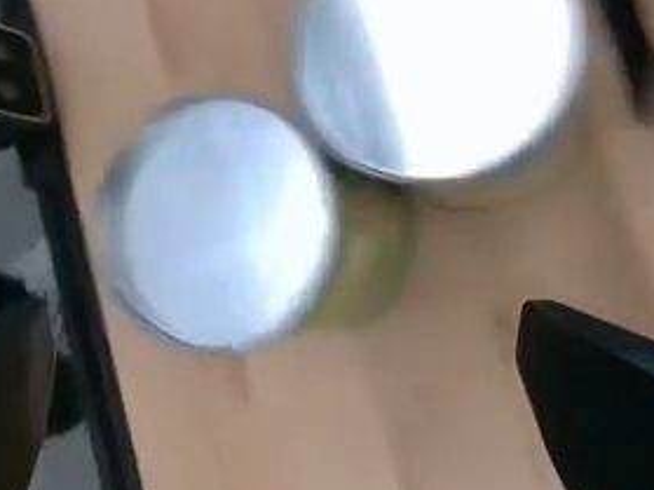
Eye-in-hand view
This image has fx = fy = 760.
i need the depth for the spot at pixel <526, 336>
11.3 centimeters
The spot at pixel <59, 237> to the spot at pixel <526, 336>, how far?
25.0 centimeters
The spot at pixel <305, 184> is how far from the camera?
18.3 centimeters
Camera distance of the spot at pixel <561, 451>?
10.3 centimeters
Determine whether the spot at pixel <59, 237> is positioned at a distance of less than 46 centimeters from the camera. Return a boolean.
True
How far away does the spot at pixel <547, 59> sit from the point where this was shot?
17.1 centimeters
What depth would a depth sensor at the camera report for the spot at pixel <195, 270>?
19.2 centimeters
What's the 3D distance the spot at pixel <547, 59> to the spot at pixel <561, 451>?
9.6 centimeters
